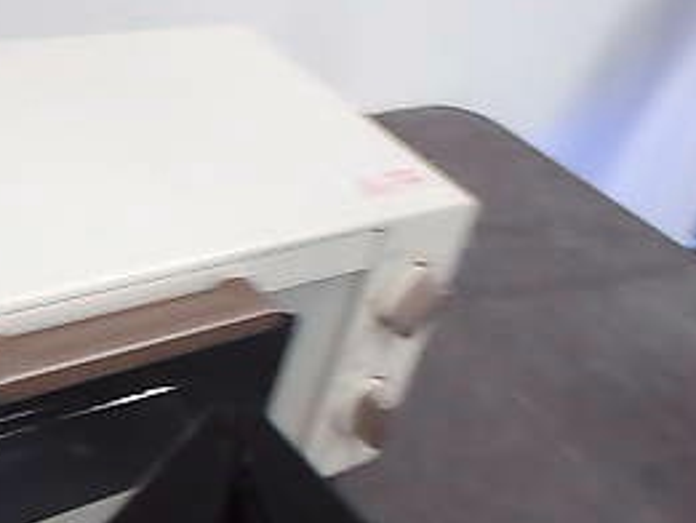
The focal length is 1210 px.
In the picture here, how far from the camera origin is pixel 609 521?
0.759 metres

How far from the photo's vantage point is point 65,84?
0.589 m

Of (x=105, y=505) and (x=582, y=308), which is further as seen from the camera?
(x=582, y=308)

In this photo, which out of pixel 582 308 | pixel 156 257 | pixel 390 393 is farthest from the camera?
pixel 582 308

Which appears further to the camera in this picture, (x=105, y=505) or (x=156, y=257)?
(x=105, y=505)

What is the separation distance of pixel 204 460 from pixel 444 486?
64.1 centimetres

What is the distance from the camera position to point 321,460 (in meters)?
0.663

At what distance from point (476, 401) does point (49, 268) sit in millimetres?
424

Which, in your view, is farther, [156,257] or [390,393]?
[390,393]

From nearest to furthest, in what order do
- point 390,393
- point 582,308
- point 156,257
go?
1. point 156,257
2. point 390,393
3. point 582,308

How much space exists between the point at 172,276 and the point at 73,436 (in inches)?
3.54

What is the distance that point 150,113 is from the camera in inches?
23.23

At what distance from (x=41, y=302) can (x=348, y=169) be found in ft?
0.645

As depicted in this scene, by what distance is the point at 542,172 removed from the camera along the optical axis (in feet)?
3.770

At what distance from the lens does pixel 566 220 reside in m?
1.077

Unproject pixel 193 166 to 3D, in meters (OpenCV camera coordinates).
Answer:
(-0.071, -0.044, 0.555)

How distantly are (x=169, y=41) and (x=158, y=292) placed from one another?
0.224 m

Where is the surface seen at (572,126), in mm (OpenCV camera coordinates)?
(259, -157, 1433)

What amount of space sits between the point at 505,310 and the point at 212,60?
14.24 inches

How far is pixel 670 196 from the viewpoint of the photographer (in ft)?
5.646

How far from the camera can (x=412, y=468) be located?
0.748 metres

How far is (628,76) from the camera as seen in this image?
4.743 feet

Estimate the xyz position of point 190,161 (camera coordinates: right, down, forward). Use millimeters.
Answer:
(-73, -47, 560)
